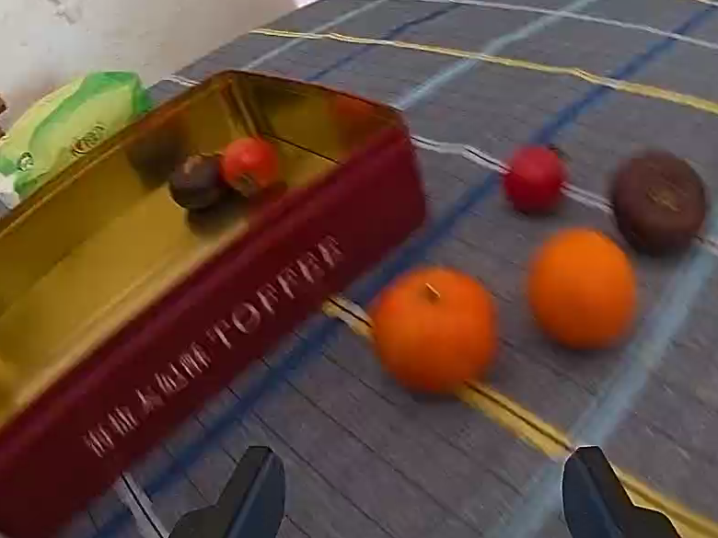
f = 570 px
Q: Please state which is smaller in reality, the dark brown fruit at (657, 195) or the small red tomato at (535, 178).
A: The small red tomato.
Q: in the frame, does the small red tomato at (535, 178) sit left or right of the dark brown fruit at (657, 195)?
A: Left.
